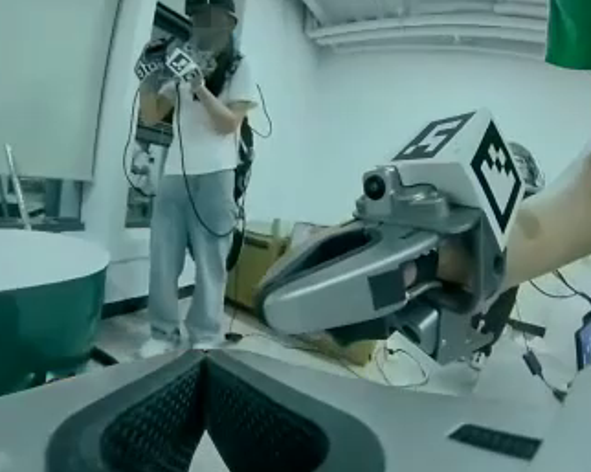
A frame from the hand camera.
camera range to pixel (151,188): 64.6 inches
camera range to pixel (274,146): 93.9 inches
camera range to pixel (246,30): 68.1 inches
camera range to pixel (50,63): 30.6 inches
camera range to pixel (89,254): 28.2 inches
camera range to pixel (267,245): 64.0 inches
